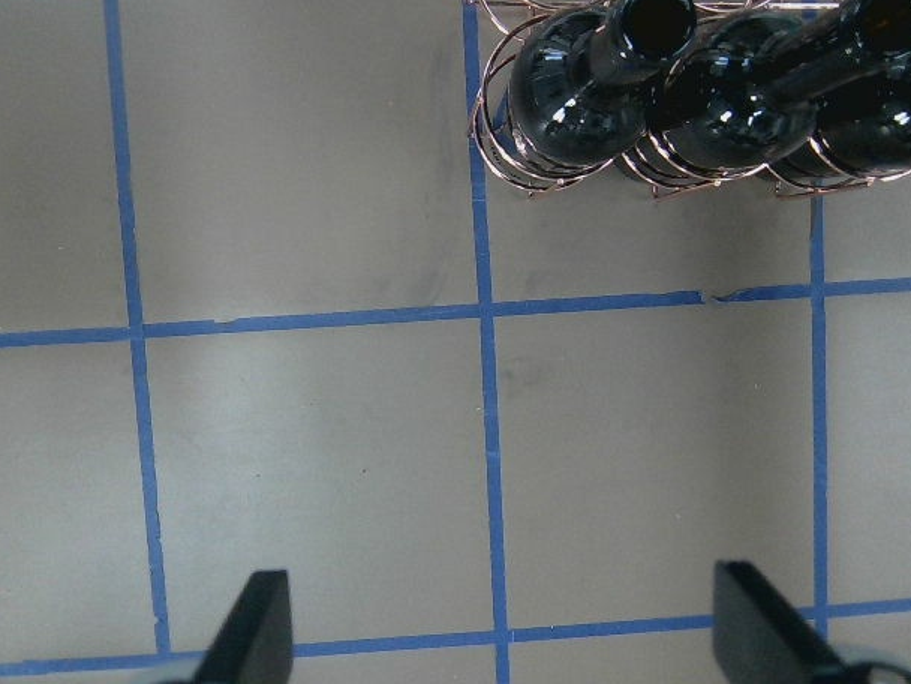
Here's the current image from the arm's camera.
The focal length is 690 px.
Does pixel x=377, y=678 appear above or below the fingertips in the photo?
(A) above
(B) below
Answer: B
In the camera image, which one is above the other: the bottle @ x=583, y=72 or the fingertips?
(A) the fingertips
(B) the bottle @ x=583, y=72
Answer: B
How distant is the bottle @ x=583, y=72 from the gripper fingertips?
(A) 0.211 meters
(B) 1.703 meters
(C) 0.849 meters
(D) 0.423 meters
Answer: A
